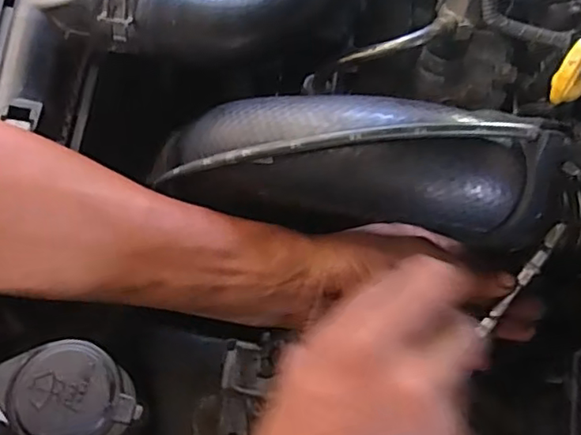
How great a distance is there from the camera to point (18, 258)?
295 millimetres

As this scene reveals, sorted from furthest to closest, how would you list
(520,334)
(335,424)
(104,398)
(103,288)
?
1. (520,334)
2. (103,288)
3. (104,398)
4. (335,424)

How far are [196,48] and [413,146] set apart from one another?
0.15 meters

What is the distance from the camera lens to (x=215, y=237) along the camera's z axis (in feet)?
1.08

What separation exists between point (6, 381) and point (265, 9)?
0.801ft

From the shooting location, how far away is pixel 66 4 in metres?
0.34

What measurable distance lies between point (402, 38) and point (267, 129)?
0.13 metres

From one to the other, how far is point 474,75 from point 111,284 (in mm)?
293

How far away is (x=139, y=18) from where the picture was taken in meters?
0.34

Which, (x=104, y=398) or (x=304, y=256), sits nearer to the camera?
(x=104, y=398)

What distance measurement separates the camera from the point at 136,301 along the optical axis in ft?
1.06

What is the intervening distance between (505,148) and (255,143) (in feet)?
0.42

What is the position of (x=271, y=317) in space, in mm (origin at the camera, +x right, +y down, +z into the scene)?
(-11, 59, 346)

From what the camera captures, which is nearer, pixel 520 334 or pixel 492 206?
pixel 492 206

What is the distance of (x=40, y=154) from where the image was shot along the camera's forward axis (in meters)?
0.29

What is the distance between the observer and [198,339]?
0.57m

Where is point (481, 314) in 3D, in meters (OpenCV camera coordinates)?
(0.126, 0.064, 0.391)

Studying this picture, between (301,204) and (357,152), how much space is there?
50 mm

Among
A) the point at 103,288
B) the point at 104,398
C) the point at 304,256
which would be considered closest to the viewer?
the point at 104,398

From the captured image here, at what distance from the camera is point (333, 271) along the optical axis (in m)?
0.34

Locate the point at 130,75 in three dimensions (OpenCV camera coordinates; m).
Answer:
(-0.107, -0.095, 0.390)

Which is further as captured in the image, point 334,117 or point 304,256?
point 304,256

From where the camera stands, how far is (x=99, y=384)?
0.28m
